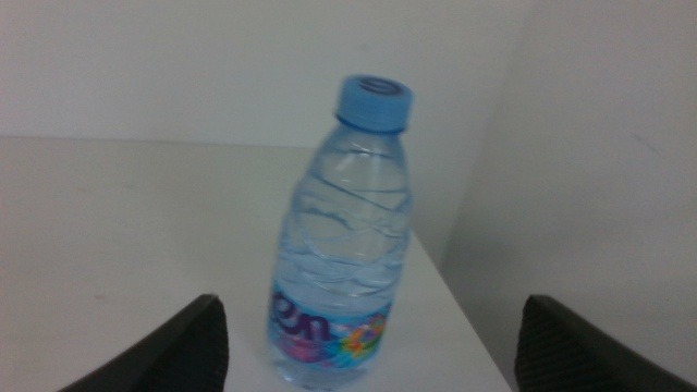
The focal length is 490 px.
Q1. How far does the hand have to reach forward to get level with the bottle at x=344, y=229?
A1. Still 0.100 meters.

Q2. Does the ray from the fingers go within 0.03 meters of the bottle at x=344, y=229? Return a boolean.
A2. true

